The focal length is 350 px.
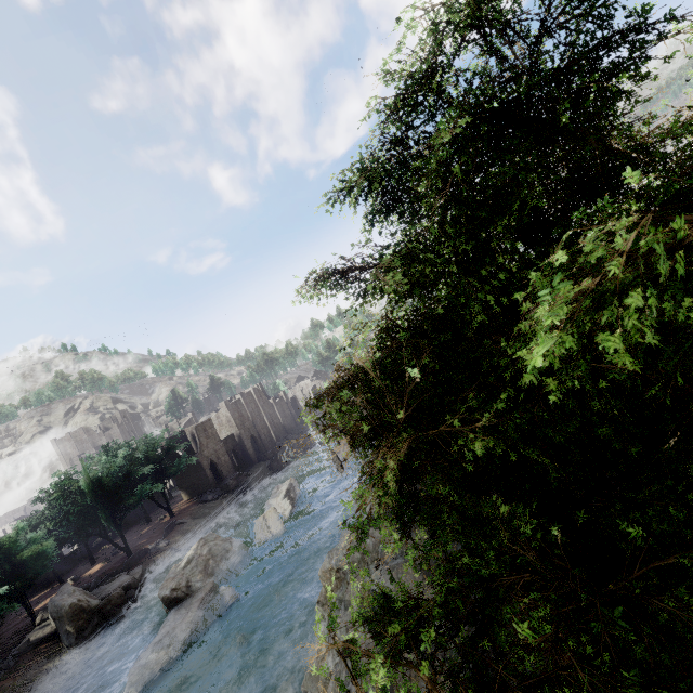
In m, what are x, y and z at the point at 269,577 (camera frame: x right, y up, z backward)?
(-5.82, -17.39, -26.06)

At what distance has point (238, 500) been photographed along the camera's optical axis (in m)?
47.4

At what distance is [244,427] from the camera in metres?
65.0

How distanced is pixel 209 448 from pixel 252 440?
62.2ft

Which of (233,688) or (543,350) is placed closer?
(543,350)

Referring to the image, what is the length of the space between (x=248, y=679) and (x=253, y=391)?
56255mm

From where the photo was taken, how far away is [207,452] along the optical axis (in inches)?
2138

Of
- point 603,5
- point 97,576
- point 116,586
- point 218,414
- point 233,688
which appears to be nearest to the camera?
point 603,5

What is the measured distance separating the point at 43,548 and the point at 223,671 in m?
23.2

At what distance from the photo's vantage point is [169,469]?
155 ft

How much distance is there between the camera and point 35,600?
37594 millimetres

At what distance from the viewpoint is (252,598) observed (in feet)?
79.9

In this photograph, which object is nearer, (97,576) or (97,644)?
(97,644)

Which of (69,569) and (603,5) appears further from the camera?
(69,569)

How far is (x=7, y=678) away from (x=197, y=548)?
13.5 m

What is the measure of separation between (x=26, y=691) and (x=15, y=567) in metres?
10.7

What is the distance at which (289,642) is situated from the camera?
18.3 meters

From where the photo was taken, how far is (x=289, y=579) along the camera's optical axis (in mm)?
24328

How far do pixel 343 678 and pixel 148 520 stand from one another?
5010 centimetres

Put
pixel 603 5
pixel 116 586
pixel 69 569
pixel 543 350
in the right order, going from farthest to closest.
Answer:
pixel 69 569 > pixel 116 586 > pixel 603 5 > pixel 543 350

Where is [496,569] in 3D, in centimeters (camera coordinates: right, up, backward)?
(159, -236, -368)

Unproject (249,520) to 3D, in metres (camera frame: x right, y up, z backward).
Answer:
(-11.22, -20.13, -40.12)

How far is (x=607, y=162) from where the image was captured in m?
4.65
